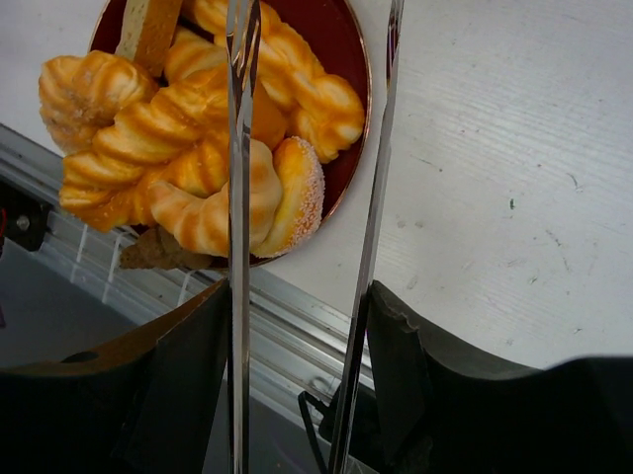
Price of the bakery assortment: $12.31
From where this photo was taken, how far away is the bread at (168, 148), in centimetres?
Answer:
Approx. 29.9 centimetres
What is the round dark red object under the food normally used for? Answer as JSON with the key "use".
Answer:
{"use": "holding or serving food"}
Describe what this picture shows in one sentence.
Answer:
A gripper with two thin metallic fingers is held above a pale surface, near a dark red plate piled with golden bread and pastries.
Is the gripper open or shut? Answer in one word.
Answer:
Open
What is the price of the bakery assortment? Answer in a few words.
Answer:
$12.31
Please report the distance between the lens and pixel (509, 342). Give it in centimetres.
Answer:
Approx. 32.3 centimetres
